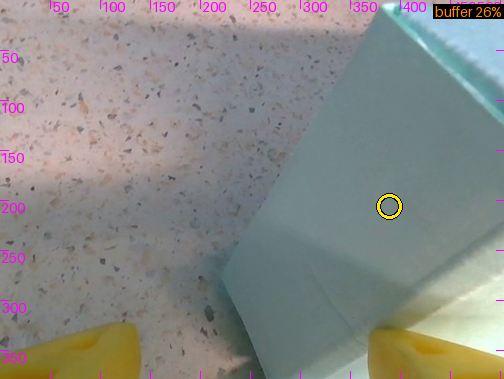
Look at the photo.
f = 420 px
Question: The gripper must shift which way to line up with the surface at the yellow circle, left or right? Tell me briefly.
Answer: Right, judging by the image.

